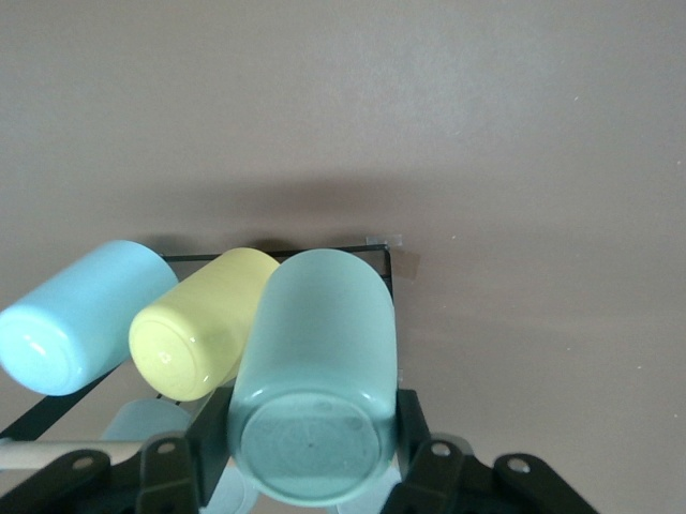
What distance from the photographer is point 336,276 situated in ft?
0.612

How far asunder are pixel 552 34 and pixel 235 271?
0.281 metres

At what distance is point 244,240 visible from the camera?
1.170 ft

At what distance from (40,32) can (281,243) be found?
244 mm

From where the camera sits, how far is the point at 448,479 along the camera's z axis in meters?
0.102

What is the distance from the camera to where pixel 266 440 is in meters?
0.131

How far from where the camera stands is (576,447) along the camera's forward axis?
404 mm

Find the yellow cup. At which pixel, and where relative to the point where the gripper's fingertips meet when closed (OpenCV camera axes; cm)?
[198, 334], offset (-6.5, -2.1, 4.9)

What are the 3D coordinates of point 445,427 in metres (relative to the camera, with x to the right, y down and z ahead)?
(0.097, 0.165, 0.404)

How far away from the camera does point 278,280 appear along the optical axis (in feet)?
0.643

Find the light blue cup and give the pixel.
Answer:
(74, 317)

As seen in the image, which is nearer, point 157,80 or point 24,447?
point 24,447

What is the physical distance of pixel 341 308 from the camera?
0.536 feet

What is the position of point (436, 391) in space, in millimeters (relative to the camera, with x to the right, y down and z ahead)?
(86, 126, 392)

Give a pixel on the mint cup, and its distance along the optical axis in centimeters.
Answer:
(315, 354), 13.6 centimeters

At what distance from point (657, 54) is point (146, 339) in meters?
0.391

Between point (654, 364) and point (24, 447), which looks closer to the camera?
point (24, 447)

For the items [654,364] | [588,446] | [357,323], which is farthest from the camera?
[588,446]

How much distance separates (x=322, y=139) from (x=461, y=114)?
0.110 m

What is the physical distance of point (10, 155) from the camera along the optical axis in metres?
0.346
